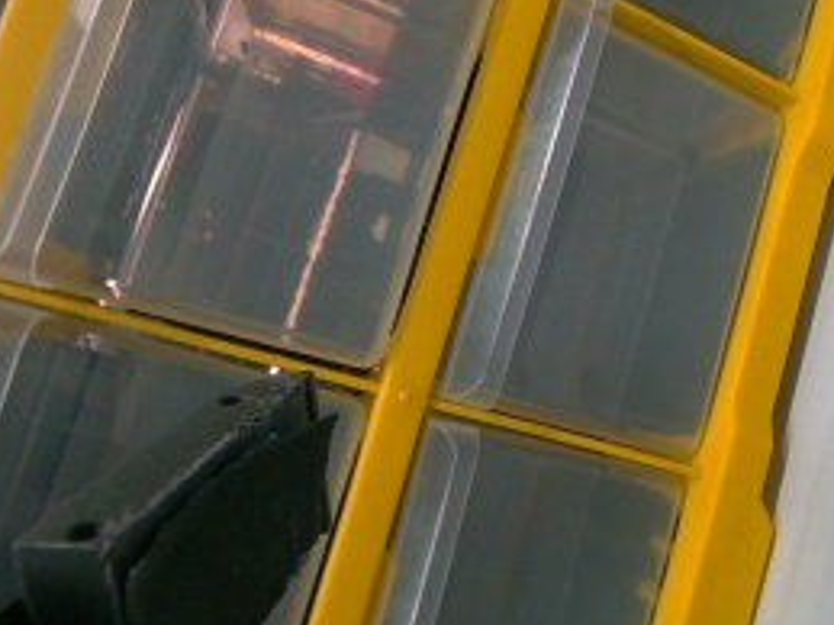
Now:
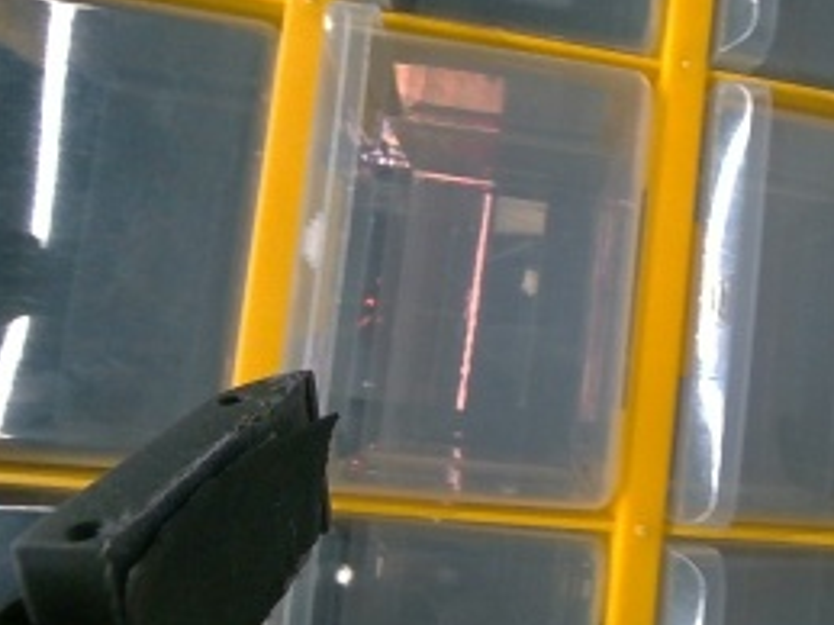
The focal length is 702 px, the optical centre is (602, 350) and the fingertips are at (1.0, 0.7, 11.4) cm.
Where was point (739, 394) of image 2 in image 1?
[526, 280]
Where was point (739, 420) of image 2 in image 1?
[521, 305]
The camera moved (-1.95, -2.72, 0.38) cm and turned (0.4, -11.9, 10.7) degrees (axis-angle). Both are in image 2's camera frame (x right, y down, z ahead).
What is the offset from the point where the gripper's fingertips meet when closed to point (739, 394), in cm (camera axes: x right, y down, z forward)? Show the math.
Same point in image 1: (526, 280)
Lens distortion: small
Without the rotation = (526, 280) rotated by (-0.4, 11.9, -10.7) degrees = (660, 287)
Disparity in y = 287 − 394 = -107 px
Pixels from centre = 287 − 350 = -63 px
Depth = (focal length × move down − pixels from centre × move ahead) ÷ disparity = (702 × (-2.72) − (-63) × 0.38) ÷ (-107) = (-1909.44 − (-23.94)) ÷ (-107) = -1885.5 ÷ (-107) = 17.6 cm
Right of the camera = (x − centre x) × depth ÷ focal length = (739 − 602) × 17.6 ÷ 702 = 3.4 cm
Down from the camera = (y − centre y) × depth ÷ focal length = (394 − 350) × 17.6 ÷ 702 = 1.1 cm
From the fingertips = (right, down, depth) − fingertips = (3.4, 1.1, 17.6) − (1.0, 0.7, 11.4) = (2.4, 0.4, 6.2) cm
Between the fingers? no
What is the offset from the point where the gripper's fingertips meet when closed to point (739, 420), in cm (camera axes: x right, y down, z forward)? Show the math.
Same point in image 1: (521, 305)
Lens distortion: small
Without the rotation = (521, 305) rotated by (-0.4, 11.9, -10.7) degrees = (660, 312)
Disparity in y = 312 − 420 = -108 px
Pixels from centre = 312 − 350 = -38 px
Depth = (focal length × move down − pixels from centre × move ahead) ÷ disparity = (702 × (-2.72) − (-38) × 0.38) ÷ (-108) = (-1909.44 − (-14.44)) ÷ (-108) = -1895 ÷ (-108) = 17.5 cm
Right of the camera = (x − centre x) × depth ÷ focal length = (739 − 602) × 17.5 ÷ 702 = 3.4 cm
Down from the camera = (y − centre y) × depth ÷ focal length = (420 − 350) × 17.5 ÷ 702 = 1.7 cm
From the fingertips = (right, down, depth) − fingertips = (3.4, 1.7, 17.5) − (1.0, 0.7, 11.4) = (2.4, 1.0, 6.1) cm
Between the fingers? no
